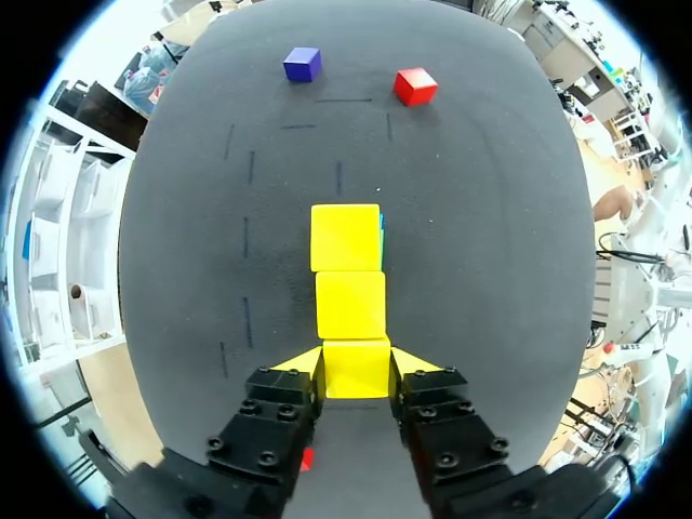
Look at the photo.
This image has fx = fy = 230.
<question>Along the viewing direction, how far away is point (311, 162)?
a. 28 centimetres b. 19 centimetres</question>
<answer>b</answer>
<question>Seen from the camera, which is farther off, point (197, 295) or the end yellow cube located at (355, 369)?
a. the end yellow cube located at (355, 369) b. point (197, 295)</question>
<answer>b</answer>
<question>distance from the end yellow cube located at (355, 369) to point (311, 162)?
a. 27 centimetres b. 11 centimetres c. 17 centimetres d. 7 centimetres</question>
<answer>c</answer>
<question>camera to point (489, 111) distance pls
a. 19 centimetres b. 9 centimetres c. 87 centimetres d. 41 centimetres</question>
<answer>a</answer>
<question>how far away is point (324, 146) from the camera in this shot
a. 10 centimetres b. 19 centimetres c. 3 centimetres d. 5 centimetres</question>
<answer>b</answer>
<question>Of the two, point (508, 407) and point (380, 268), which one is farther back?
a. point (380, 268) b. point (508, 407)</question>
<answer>b</answer>
